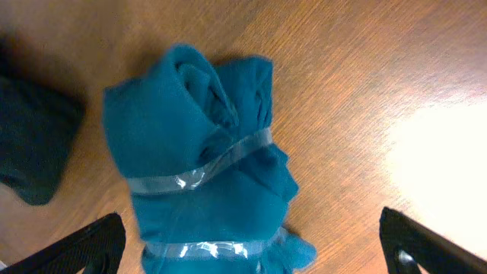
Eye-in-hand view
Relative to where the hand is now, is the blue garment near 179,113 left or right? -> Left.
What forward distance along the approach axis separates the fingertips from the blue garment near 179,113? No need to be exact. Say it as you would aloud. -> Nine centimetres.
